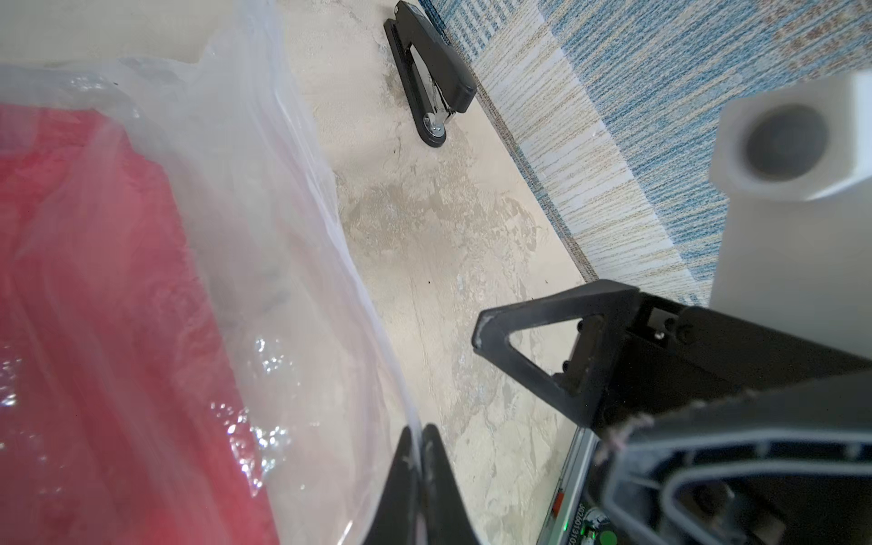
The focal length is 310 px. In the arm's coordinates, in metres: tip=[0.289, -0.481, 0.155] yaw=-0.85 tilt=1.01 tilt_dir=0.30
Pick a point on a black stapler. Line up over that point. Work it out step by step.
Black stapler: at (434, 72)
Spot straight below the gripper: (308, 421)
Offset right in the image ≈ 0.075 m
Offset up in the image ≈ 0.317 m
Image right, in the arm's axes = (cos(yaw), sin(yaw)) = (cos(-0.85), sin(-0.85)) = (0.660, -0.751)
Image up, in the arm's axes = (-sin(yaw), cos(yaw)) = (0.751, 0.660)
Move = offset right · image right + offset up · image up = 0.075 · (0.660, -0.751) + 0.317 · (0.751, 0.660) = (0.288, 0.153) m
Target = tip + move = (0.289, -0.481) + (0.288, 0.153) = (0.577, -0.328) m
Length of the move = √(0.288² + 0.153²) = 0.326 m
Lined up before the move (within 0.02 m)? 0.326 ≥ 0.02, so no
